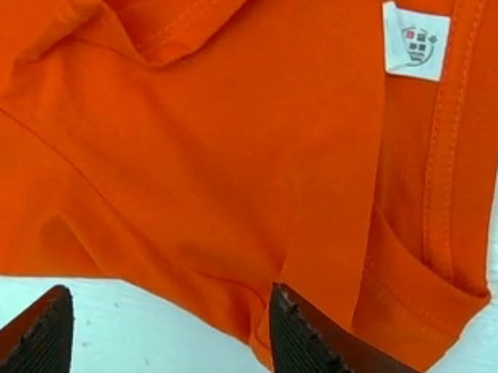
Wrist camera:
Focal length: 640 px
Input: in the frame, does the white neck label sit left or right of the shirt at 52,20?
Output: right
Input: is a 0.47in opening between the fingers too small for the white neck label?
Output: yes
